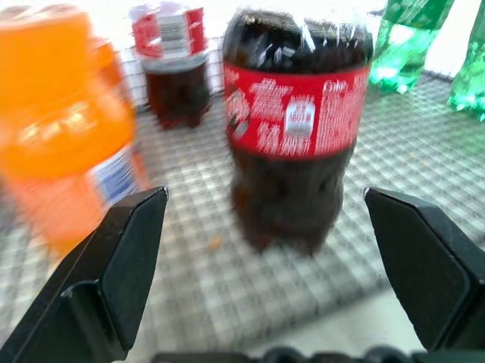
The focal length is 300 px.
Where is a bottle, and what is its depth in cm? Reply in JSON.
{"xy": [411, 23], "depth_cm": 29.5}
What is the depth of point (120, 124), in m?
0.14
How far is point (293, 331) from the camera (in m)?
0.14
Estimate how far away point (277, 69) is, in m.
0.10
